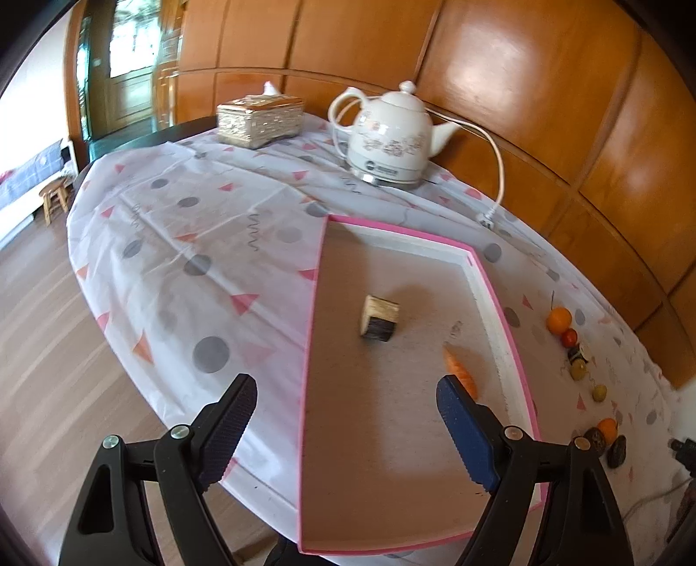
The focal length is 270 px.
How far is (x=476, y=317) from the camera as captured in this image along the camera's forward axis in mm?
272

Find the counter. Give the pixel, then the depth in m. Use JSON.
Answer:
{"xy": [183, 244], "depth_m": 0.253}

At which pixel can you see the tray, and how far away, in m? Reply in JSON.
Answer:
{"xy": [428, 312], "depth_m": 0.260}

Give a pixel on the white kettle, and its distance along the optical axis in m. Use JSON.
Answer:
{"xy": [394, 135], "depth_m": 0.369}

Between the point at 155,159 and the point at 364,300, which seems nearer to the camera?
the point at 364,300

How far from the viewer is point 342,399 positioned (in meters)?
0.186

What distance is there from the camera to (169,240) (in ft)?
0.827

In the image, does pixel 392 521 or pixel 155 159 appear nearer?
pixel 392 521

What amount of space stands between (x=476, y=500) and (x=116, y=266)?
417 mm

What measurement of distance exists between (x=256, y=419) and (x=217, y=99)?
107.8 cm

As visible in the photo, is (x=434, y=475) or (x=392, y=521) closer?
(x=392, y=521)

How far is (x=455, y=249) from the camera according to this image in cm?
31.2

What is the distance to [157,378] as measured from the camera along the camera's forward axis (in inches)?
7.15

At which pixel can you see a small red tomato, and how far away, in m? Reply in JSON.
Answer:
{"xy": [570, 338], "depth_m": 0.282}

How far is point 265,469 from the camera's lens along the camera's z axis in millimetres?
155

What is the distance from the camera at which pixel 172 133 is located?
49.1 centimetres

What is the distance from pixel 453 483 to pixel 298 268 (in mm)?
239

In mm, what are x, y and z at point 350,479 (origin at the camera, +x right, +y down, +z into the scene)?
(3, 116, 150)

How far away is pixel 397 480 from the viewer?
15.4cm

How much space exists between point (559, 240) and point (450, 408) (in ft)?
1.838

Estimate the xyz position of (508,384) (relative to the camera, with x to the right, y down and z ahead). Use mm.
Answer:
(155, 77, 212)

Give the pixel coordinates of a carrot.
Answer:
(459, 370)

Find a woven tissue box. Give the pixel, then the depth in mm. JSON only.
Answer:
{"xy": [260, 120], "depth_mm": 423}
